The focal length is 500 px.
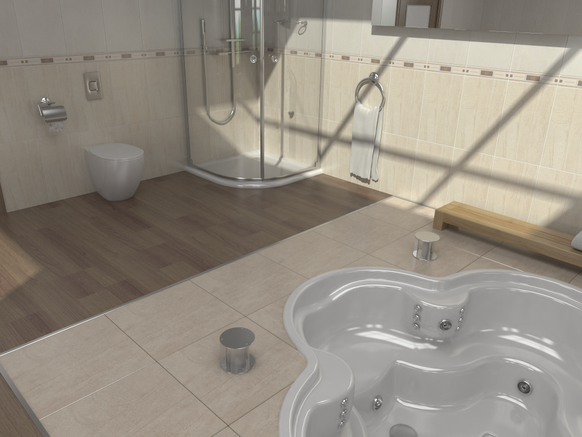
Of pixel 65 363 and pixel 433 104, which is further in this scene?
pixel 433 104

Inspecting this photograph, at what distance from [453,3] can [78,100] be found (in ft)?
9.04

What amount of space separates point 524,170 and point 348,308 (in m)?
1.52

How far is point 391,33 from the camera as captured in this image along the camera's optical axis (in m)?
3.77

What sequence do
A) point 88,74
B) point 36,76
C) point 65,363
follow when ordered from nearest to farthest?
point 65,363 → point 36,76 → point 88,74

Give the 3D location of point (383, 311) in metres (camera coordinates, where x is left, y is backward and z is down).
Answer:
(-0.55, -2.97, 0.55)

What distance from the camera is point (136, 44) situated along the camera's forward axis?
3982mm

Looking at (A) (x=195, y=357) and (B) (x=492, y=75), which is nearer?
(A) (x=195, y=357)

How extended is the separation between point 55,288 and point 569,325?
282cm

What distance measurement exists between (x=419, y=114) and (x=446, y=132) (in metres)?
0.26

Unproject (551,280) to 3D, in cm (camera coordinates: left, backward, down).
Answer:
(-148, -286, 35)

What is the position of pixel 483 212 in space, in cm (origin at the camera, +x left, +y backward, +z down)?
(-133, -347, -4)

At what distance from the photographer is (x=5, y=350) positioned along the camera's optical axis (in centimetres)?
223

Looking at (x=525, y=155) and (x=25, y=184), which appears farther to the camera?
(x=25, y=184)

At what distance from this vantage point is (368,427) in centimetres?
268

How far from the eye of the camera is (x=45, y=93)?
361 centimetres

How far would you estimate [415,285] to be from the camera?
289 centimetres

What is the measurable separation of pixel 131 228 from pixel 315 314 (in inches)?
58.0

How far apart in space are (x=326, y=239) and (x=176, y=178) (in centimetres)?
172

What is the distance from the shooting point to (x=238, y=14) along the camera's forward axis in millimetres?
3764

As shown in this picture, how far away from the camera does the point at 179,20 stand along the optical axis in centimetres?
417

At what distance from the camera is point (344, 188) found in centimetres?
430

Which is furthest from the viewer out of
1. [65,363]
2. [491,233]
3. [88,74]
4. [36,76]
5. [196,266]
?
[88,74]
